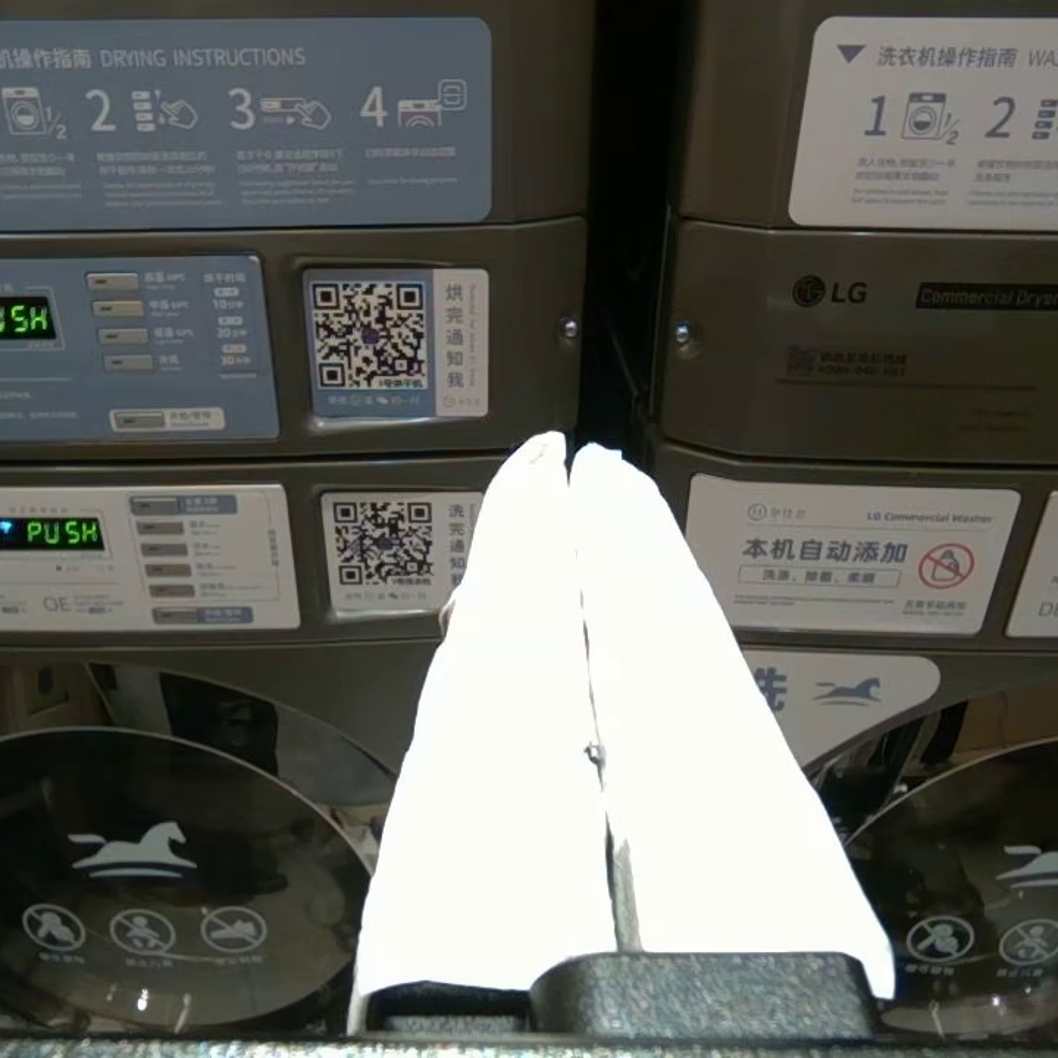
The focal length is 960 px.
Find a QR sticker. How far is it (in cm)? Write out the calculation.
Location: (365, 310)
Edges: (315, 335), (426, 335)
Size in the image = 426 - 315 = 111 px
True size ~ 6.2 cm
Depth = focal length * true size / size in the image = 960 * 6.2 / 111 = 53.6 cm
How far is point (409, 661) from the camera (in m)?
0.658
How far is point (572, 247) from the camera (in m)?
0.534
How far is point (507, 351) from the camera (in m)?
0.548
